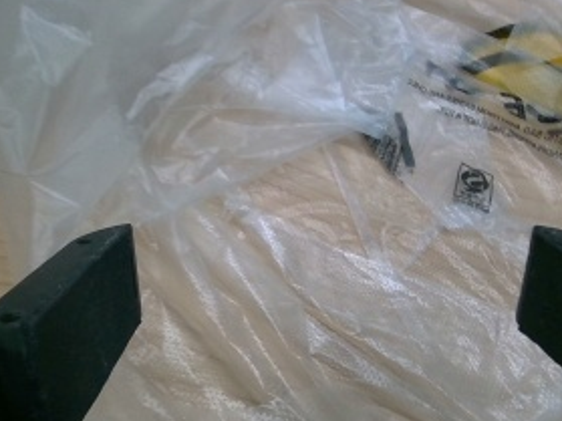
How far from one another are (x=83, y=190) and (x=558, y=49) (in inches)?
7.83

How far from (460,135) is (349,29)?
0.214ft

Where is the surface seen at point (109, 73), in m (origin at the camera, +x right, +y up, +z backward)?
(-0.051, 0.040, -0.130)

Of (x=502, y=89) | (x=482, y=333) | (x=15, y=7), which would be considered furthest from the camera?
(x=502, y=89)

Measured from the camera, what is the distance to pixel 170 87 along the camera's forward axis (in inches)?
5.77

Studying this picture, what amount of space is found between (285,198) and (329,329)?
0.048 m

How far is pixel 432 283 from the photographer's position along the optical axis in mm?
150

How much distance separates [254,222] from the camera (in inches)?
5.94

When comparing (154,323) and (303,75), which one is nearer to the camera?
(154,323)

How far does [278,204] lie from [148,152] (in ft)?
0.157

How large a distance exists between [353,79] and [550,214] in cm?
9.6

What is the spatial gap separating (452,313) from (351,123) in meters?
0.081

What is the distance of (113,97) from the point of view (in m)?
0.133

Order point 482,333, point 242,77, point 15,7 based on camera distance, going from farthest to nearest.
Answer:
point 242,77
point 482,333
point 15,7

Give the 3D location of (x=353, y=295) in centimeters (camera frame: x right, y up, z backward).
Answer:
(2.4, -2.8, -14.4)

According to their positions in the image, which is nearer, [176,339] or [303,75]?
[176,339]

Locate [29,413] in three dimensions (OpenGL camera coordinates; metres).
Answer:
(-0.035, -0.029, -0.061)

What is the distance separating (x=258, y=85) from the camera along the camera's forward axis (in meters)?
0.171

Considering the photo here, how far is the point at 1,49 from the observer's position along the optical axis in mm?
125

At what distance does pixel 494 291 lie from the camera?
0.152 m

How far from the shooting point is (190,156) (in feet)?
0.510

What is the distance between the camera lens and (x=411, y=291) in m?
0.148

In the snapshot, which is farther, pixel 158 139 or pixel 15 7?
pixel 158 139
